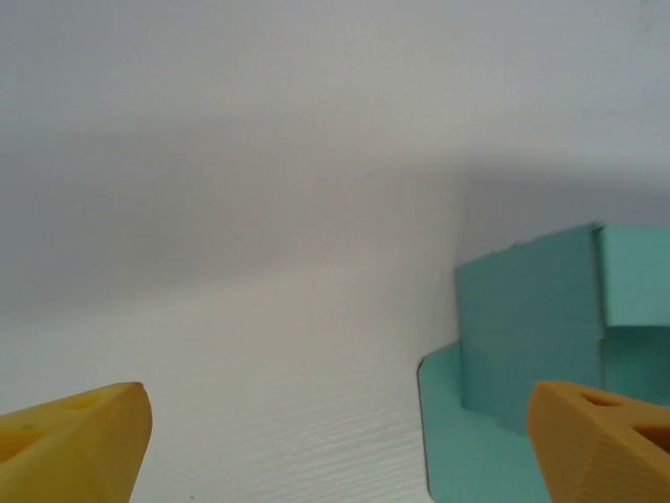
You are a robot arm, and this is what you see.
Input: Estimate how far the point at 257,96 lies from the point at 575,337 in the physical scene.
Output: ~21.4 cm
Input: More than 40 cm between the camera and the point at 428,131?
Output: nope
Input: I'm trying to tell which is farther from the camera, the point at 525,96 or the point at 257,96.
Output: the point at 525,96
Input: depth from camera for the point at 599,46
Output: ~33.2 cm
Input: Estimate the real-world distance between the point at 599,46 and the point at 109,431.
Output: ~41.6 cm
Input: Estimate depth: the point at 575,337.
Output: ~16.3 cm
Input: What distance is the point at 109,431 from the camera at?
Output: ~7.8 cm
